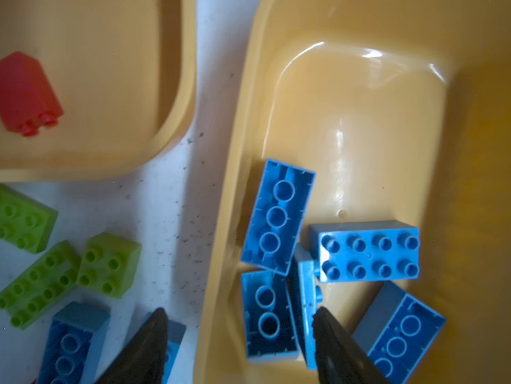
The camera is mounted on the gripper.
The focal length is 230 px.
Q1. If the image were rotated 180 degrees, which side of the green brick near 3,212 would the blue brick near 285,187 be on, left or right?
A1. left

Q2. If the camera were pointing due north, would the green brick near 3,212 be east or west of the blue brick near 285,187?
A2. west

